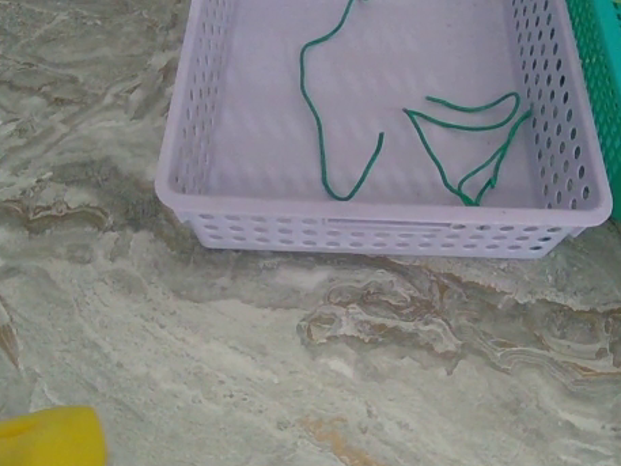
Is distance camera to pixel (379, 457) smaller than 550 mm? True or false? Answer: true
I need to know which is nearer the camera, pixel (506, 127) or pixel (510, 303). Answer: pixel (510, 303)
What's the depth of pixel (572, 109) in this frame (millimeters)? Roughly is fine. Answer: around 327 mm
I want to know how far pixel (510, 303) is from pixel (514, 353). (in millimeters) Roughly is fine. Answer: around 34 mm
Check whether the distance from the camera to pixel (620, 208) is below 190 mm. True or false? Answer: false
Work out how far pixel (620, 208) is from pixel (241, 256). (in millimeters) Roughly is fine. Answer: around 260 mm
